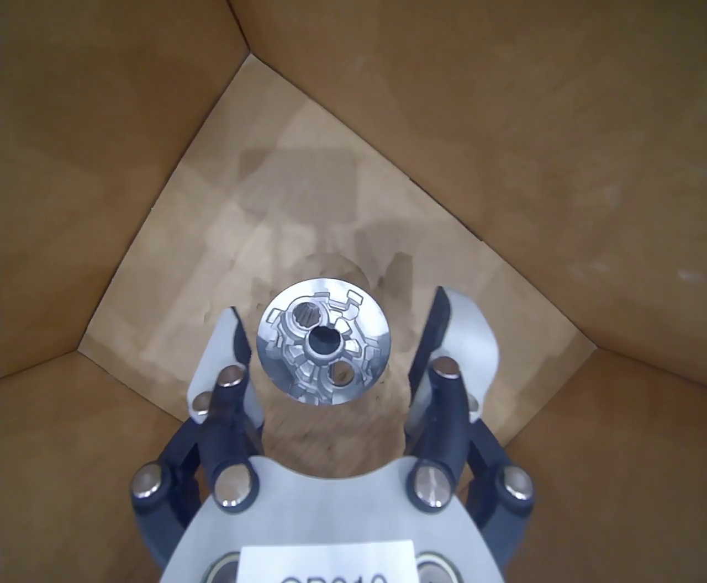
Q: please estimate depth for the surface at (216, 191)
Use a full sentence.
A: Seen from the camera, the surface at (216, 191) lies at a depth of 6.4 inches.
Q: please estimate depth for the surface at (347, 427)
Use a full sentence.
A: Seen from the camera, the surface at (347, 427) lies at a depth of 7.5 inches.
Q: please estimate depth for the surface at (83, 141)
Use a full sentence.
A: Seen from the camera, the surface at (83, 141) lies at a depth of 3.8 inches.
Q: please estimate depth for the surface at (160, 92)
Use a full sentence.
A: Seen from the camera, the surface at (160, 92) lies at a depth of 4.3 inches.
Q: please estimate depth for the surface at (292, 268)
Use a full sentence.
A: Seen from the camera, the surface at (292, 268) lies at a depth of 6.8 inches.
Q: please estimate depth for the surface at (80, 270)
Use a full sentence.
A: Seen from the camera, the surface at (80, 270) lies at a depth of 5.5 inches.
